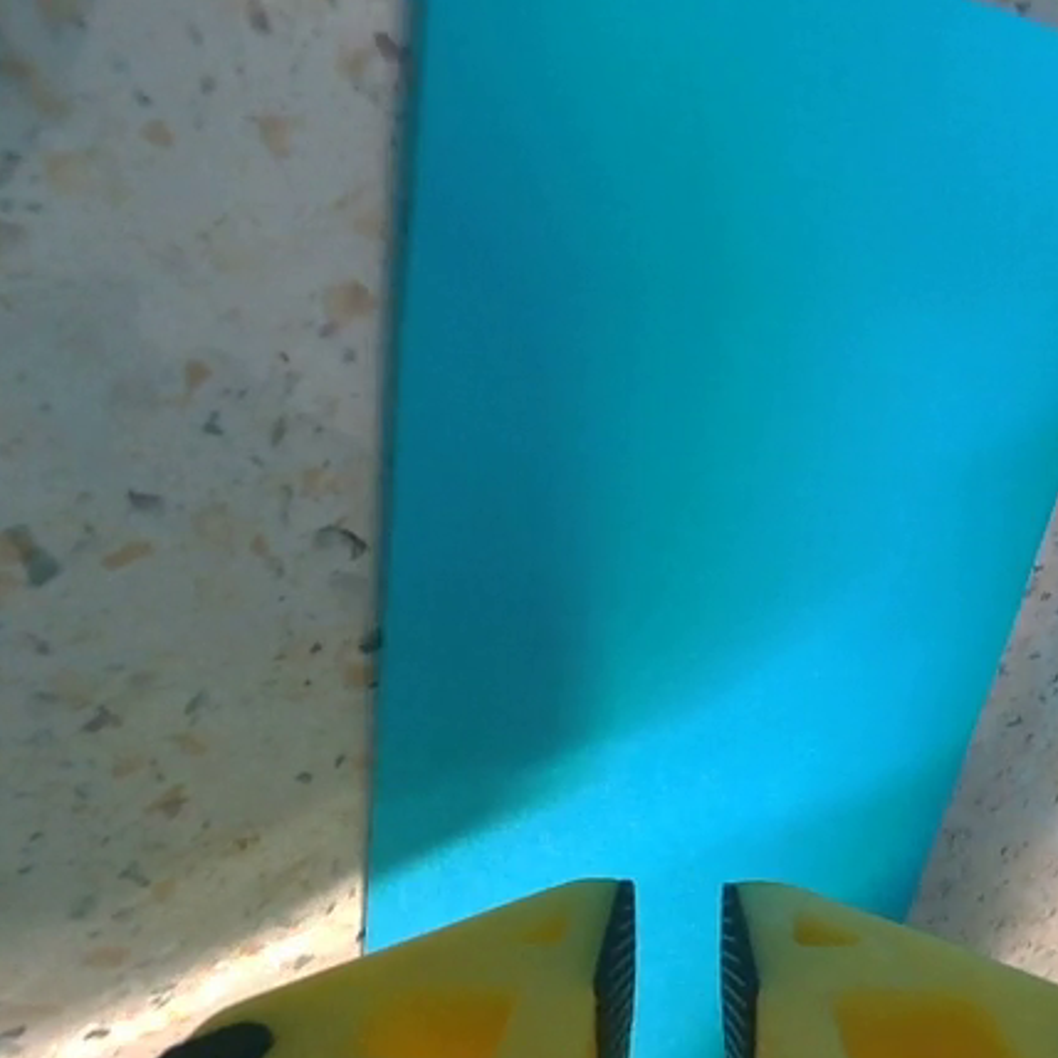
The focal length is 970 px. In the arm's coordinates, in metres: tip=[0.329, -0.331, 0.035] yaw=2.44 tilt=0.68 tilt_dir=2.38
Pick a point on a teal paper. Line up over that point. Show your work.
Teal paper: at (772, 250)
Where the gripper would land: (556, 801)
Offset right in the picture ≈ 0.030 m
Offset up in the picture ≈ 0.056 m
Picture right, in the arm's axes = (cos(yaw), sin(yaw)) = (cos(2.44), sin(2.44)) = (-0.764, 0.645)
Picture up, in the arm's axes = (-sin(yaw), cos(yaw)) = (-0.645, -0.764)
Move = offset right × picture right + offset up × picture up = 0.030 × (-0.764, 0.645) + 0.056 × (-0.645, -0.764) = (-0.059, -0.023) m
Goal = tip + move = (0.329, -0.331) + (-0.059, -0.023) = (0.270, -0.354) m
Length of the move = √((-0.059)² + (-0.023)²) = 0.063 m
Lined up already (within 0.02 m)? 0.063 ≥ 0.02, so no
